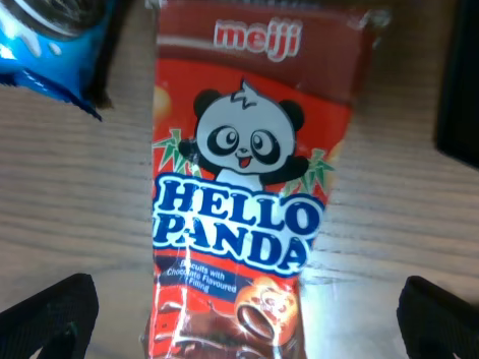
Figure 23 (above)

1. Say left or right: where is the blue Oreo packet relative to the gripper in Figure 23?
left
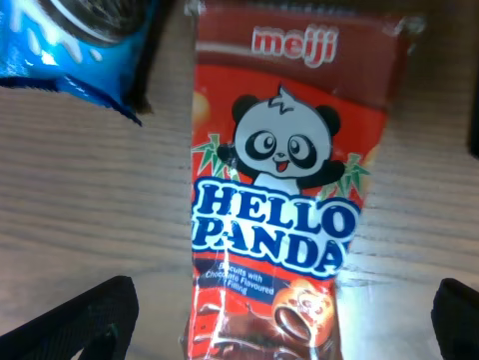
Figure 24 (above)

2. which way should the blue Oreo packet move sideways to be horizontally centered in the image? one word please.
right
